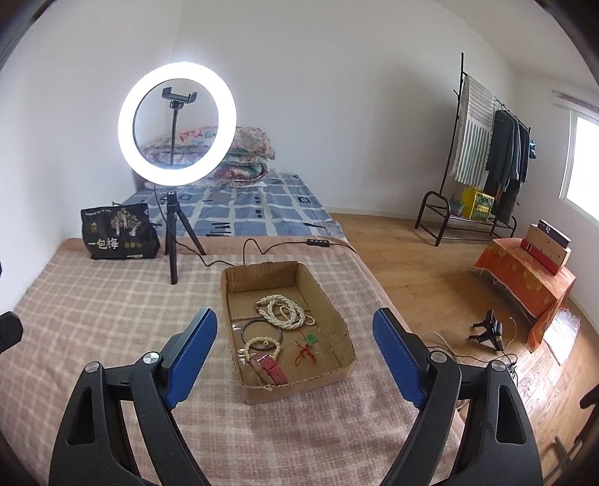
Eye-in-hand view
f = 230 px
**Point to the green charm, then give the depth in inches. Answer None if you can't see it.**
(311, 338), 14.9 inches

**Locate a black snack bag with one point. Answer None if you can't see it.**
(118, 234)

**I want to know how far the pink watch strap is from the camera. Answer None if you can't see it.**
roughly 10.5 inches

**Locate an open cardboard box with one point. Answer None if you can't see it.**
(338, 370)

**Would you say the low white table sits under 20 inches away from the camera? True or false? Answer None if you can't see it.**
None

